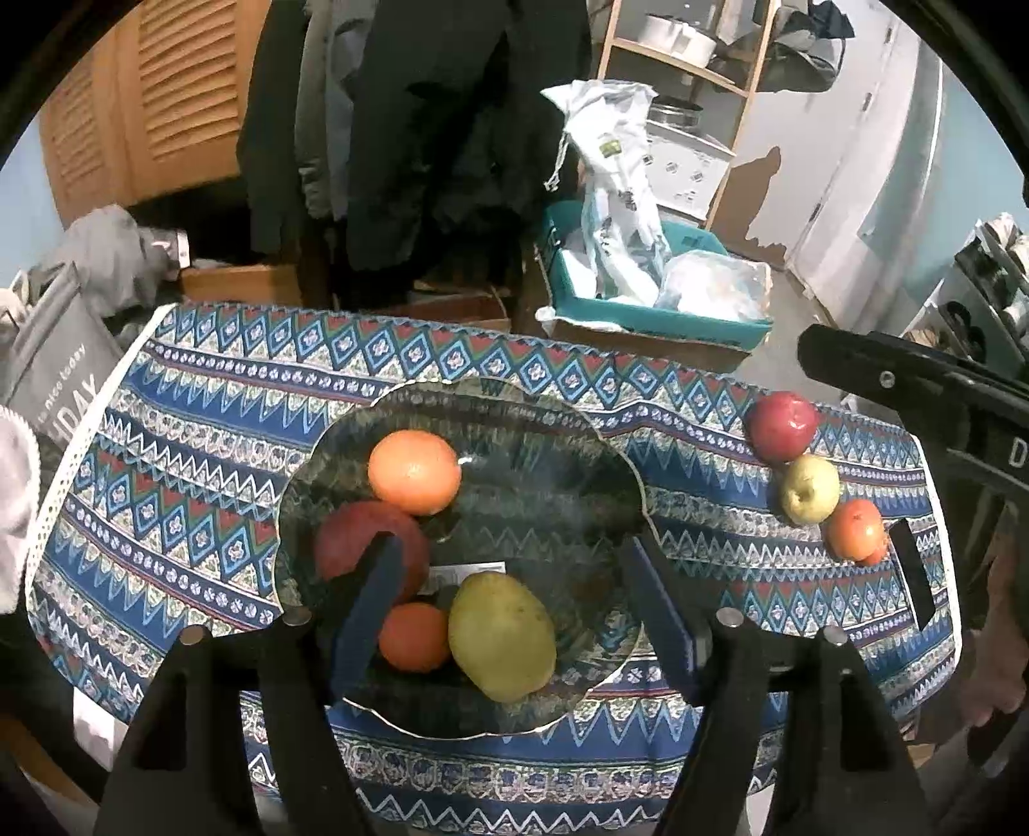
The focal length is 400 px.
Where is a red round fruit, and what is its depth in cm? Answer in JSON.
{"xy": [348, 529], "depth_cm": 20.8}
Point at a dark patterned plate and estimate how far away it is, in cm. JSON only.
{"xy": [548, 500], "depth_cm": 29.3}
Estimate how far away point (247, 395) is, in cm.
30.6
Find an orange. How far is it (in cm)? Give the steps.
Pixel: (412, 468)
Opposite edges: (373, 450), (457, 491)
Span in pixels = √((457 - 373)² + (491 - 450)²) = 93 px
Actual span ≈ 6.2 cm
Distance from the camera = focal length × actual span / span in pixels = 400 × 6.2 / 93 = 26.7 cm
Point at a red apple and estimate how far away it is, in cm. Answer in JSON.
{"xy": [780, 422], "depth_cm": 31.3}
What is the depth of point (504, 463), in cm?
30.7
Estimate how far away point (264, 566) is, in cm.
24.0
